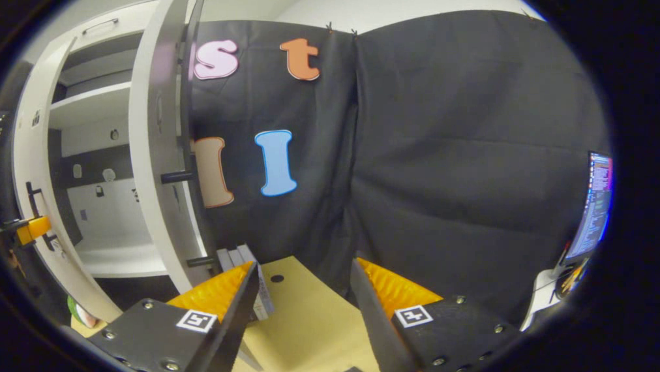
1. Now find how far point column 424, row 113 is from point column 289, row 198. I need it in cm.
73.8
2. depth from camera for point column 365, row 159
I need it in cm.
100.8
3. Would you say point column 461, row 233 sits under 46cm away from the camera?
no
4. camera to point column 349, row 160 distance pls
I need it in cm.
106.6
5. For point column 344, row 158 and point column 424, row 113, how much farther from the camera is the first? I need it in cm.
31.9
